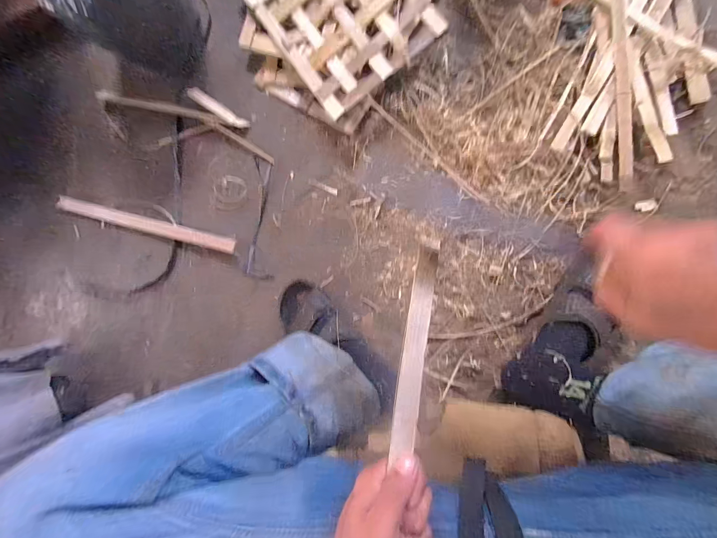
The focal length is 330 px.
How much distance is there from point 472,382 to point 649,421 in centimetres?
25.6

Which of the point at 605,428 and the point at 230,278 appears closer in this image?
the point at 605,428

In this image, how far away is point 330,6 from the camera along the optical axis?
552 millimetres

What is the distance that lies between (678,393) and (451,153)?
1.392 ft

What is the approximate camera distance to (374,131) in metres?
0.57

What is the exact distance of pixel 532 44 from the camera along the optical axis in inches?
20.69

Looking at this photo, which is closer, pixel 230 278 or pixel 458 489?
pixel 458 489

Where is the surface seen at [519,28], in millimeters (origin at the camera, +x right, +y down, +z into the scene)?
(260, -390, 527)

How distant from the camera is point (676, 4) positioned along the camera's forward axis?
496 millimetres

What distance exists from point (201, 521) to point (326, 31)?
2.219 feet

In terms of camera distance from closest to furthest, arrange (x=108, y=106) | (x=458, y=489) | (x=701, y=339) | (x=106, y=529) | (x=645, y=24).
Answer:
(x=701, y=339), (x=106, y=529), (x=458, y=489), (x=645, y=24), (x=108, y=106)

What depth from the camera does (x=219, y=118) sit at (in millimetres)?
610

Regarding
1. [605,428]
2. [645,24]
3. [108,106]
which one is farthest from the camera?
[108,106]

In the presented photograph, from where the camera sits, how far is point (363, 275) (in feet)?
1.95

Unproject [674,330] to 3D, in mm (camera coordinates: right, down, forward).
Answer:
(206, 40, 212)

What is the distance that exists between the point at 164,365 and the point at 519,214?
0.72 metres

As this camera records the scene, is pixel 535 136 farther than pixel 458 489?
Yes

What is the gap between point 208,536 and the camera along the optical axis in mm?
255

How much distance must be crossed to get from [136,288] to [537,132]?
805 mm

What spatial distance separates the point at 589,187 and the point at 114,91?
34.65 inches

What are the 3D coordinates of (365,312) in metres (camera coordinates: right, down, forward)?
(0.013, 0.080, 0.597)

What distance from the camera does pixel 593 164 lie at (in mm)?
511

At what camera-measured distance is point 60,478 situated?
23.9 cm
